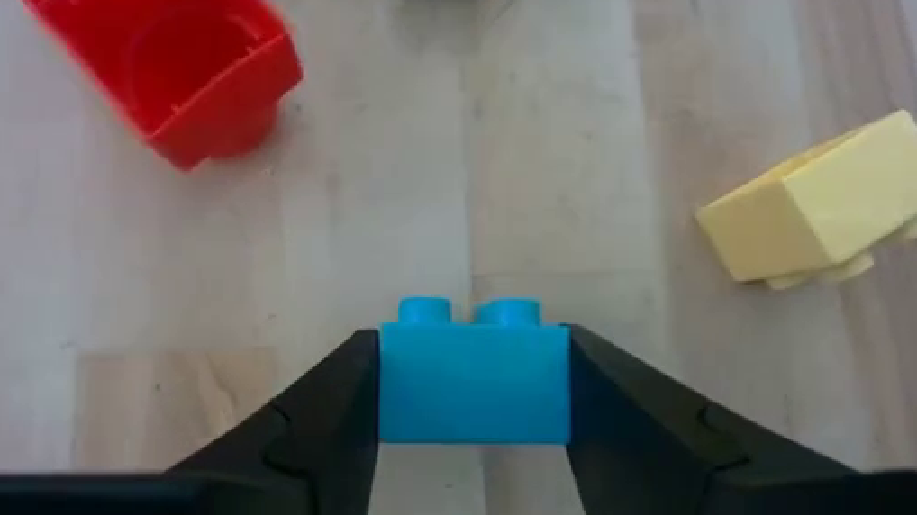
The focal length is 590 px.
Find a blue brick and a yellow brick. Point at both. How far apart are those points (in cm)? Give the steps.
Blue brick: at (474, 377), depth ~ 9.2 cm
Yellow brick: at (847, 191), depth ~ 11.0 cm
Offset across the image ~ 7.9 cm
Depth offset = 11.0 - 9.2 = 1.8 cm
Distance = sqrt(offset across the image**2 + depth offset**2) = sqrt(7.9**2 + 1.8**2) = 8.1 cm
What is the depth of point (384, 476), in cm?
12.4
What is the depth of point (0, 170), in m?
0.13
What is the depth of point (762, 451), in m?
0.06
